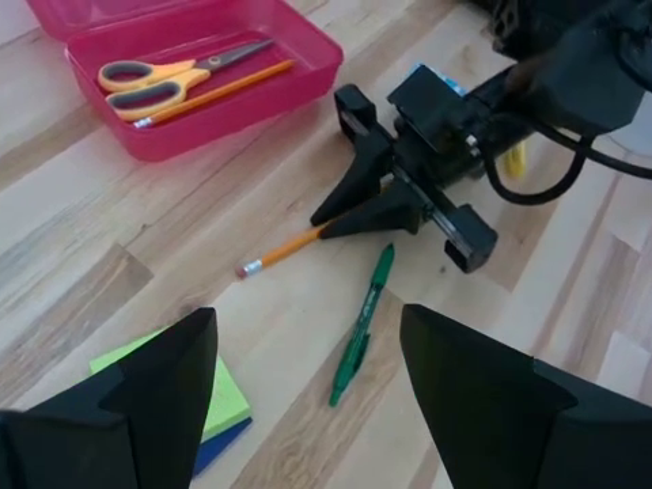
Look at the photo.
> How much further along its pointing direction must the tool tip go to reach the level of the pen seen at (x=353, y=353)?
17.8 cm
> How far the fingers are from the yellow-handled scissors seen at (x=140, y=82)?
35.3 cm
> How much should the claw move across and up or down to aim at the pen seen at (x=353, y=353)?
Right 5.3 cm / down 12.5 cm
